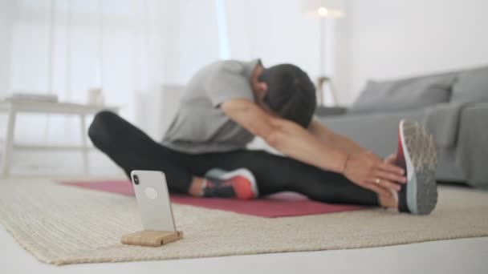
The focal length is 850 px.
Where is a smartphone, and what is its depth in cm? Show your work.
Position in the image: (153, 200)
Edge pixels: (144, 171), (163, 230)
Span in the image = sqrt((163 - 144)^2 + (230 - 171)^2) = 62 px
Real span: about 15.6 cm
Distance from the camera = focal length * real span / span in the image = 850 * 15.6 / 62 = 213.9 cm
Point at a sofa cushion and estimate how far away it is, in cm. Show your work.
Position in the image: (404, 94)
Edge pixels: (352, 105), (453, 82)
Span in the image = sqrt((453 - 352)^2 + (105 - 82)^2) = 104 px
Real span: about 59.9 cm
Distance from the camera = focal length * real span / span in the image = 850 * 59.9 / 104 = 489.6 cm
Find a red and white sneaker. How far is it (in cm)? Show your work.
Position in the image: (416, 168)
Edge pixels: (413, 122), (420, 214)
Span in the image = sqrt((420 - 413)^2 + (214 - 122)^2) = 92 px
Real span: about 28.1 cm
Distance from the camera = focal length * real span / span in the image = 850 * 28.1 / 92 = 259.6 cm
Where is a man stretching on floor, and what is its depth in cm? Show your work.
Position in the image: (286, 129)
Edge pixels: (95, 117), (433, 172)
Span in the image = sqrt((433 - 95)^2 + (172 - 117)^2) = 342 px
Real span: about 116.6 cm
Distance from the camera = focal length * real span / span in the image = 850 * 116.6 / 342 = 289.8 cm
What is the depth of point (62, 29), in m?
5.715
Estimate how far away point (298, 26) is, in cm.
638.6
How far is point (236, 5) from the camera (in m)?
6.234
